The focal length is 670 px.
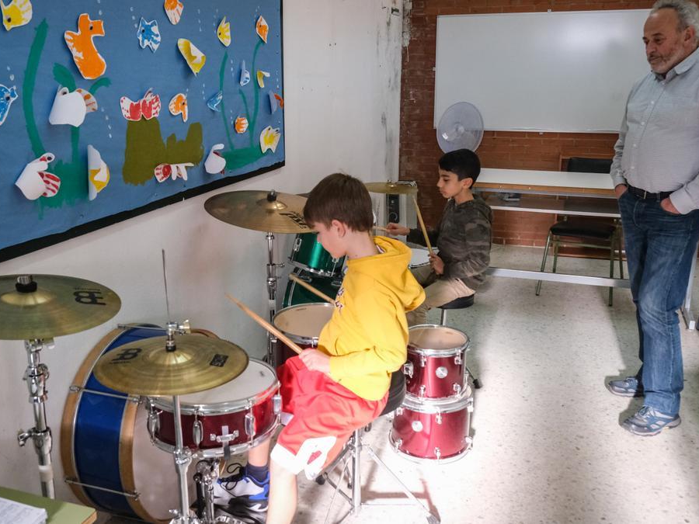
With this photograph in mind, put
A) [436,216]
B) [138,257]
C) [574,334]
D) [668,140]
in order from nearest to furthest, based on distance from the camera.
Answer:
[138,257] < [668,140] < [574,334] < [436,216]

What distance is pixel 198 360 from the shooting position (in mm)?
1568

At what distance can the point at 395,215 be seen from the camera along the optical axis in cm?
472

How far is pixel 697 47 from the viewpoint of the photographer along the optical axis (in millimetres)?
2630

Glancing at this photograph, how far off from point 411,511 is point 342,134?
8.59ft

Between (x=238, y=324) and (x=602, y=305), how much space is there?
103 inches

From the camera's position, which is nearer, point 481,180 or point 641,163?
point 641,163

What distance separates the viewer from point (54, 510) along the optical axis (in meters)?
1.30

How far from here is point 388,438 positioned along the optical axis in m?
2.78

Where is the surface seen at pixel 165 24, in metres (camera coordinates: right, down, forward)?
(-0.63, -0.81, 2.26)

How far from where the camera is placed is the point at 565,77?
5558mm

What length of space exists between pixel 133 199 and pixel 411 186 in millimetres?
1725

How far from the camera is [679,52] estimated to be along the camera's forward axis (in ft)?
8.62

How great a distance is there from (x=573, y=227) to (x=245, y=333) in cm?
258

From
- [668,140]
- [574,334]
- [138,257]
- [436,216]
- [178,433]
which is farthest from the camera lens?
[436,216]

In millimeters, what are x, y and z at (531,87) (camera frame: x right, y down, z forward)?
(1517, -1458, 5637)

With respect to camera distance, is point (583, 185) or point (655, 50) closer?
point (655, 50)

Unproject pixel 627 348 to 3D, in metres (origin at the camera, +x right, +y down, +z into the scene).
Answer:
(1.55, 0.48, 3.78)

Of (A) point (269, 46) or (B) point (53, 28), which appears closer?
(B) point (53, 28)

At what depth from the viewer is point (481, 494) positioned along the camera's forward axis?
2429 millimetres

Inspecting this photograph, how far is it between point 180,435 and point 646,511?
64.6 inches

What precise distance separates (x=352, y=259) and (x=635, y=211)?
1563 mm

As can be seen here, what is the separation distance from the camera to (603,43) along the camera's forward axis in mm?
5461
